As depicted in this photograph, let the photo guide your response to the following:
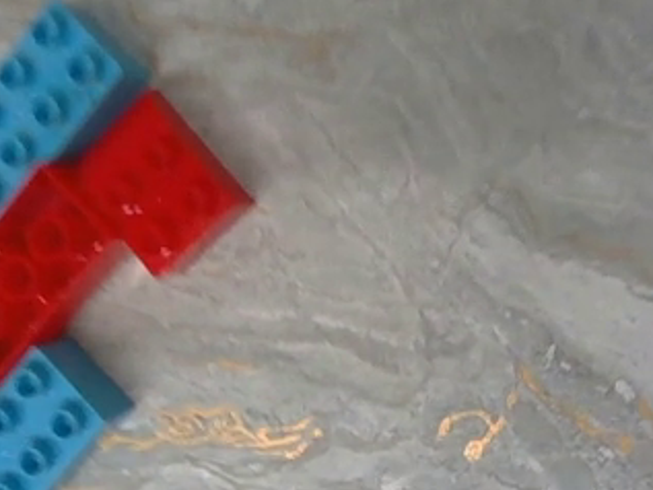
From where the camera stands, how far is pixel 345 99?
227 millimetres

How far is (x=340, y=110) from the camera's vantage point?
22.7 cm

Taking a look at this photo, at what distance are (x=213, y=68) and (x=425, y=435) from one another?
0.400 ft

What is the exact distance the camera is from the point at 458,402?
0.22 metres

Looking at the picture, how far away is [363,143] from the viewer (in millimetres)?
226

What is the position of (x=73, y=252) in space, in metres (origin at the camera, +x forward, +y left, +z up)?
(0.230, 0.073, -0.002)

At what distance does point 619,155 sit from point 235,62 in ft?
0.36

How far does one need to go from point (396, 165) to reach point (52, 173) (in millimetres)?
98

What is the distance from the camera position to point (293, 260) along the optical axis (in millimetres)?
233

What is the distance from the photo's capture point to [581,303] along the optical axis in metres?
0.21

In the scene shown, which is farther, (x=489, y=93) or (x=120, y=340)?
(x=120, y=340)

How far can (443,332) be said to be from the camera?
224 millimetres

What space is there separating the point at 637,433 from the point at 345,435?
0.258 ft

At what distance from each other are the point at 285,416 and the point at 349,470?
2.4 centimetres

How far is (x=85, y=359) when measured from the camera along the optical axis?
0.24 meters

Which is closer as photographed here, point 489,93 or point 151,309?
point 489,93

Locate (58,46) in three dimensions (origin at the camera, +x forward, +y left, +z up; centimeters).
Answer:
(22.5, 7.6, 5.7)

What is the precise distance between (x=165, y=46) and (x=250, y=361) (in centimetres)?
9.7

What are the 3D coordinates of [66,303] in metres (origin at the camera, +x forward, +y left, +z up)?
(0.235, 0.077, -0.017)

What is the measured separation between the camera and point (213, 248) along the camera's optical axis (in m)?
0.24
